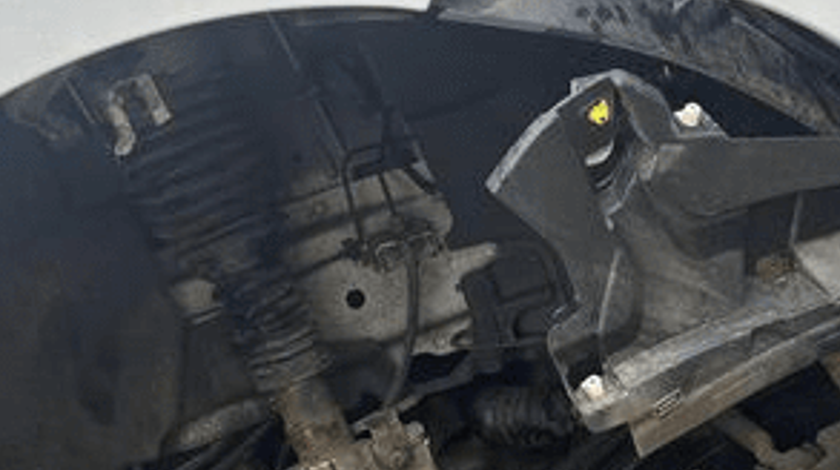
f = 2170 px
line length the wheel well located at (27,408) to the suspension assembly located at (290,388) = 0.26 metres
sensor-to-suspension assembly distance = 1.89 metres
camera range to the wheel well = 1.96 metres
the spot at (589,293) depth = 1.59 metres
